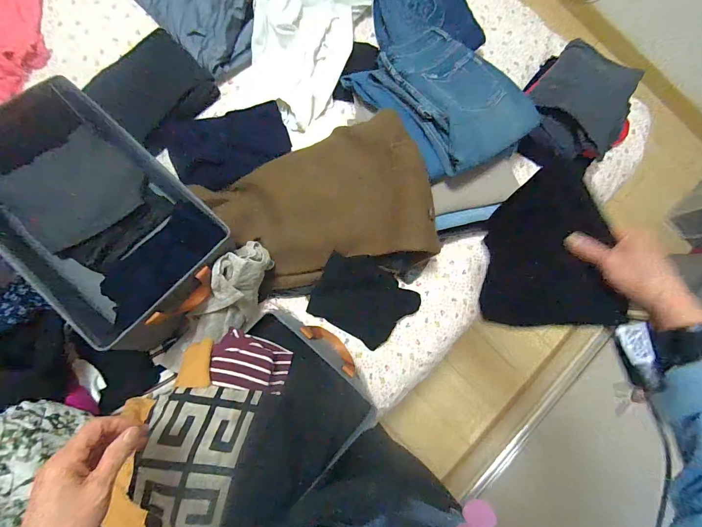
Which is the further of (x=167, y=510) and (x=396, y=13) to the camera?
(x=396, y=13)

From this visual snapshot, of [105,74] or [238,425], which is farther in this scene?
[105,74]

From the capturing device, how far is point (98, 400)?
2.289 feet

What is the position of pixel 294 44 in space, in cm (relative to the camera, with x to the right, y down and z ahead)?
(-13.4, -52.4, 82.2)

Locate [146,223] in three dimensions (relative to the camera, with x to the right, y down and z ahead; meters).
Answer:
(-0.472, -0.092, 0.793)

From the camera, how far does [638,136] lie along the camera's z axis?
91.2cm

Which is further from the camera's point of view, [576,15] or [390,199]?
[576,15]

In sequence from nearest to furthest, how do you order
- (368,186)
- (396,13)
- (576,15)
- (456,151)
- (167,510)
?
(167,510), (456,151), (368,186), (396,13), (576,15)

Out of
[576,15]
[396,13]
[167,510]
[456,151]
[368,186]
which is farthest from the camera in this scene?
[576,15]

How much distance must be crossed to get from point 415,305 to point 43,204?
857mm

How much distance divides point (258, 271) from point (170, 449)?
0.324m

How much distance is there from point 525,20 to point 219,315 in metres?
1.123

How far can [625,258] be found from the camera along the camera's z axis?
1.331ft

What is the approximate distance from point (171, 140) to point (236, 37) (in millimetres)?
307

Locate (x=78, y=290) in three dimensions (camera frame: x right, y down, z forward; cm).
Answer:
(-61.4, 6.1, 77.5)

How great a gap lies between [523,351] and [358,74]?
1.185 m

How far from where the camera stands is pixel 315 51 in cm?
81.9

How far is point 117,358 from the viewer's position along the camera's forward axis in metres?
0.733

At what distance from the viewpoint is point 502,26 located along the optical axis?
94.8cm

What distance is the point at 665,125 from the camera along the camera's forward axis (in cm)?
178.7

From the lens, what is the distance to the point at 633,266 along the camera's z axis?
15.60 inches

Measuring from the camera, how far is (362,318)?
2.687ft

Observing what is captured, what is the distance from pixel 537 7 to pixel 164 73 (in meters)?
1.836
